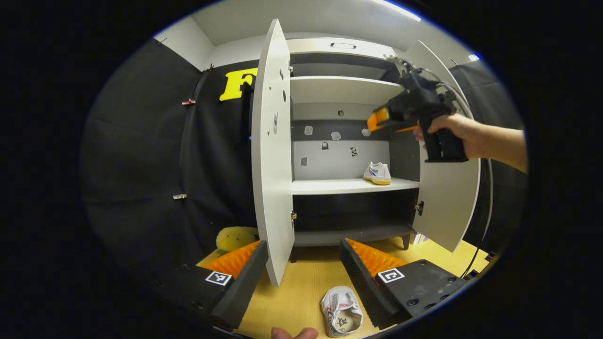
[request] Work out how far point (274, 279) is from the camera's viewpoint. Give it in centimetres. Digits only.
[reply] 20.7
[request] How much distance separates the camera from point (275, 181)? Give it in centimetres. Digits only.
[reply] 26.0
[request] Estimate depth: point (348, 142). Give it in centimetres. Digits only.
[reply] 69.8
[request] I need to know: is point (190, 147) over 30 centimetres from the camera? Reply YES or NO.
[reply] YES
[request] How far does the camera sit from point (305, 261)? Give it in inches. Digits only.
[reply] 18.4
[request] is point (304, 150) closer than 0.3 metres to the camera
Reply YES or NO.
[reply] NO
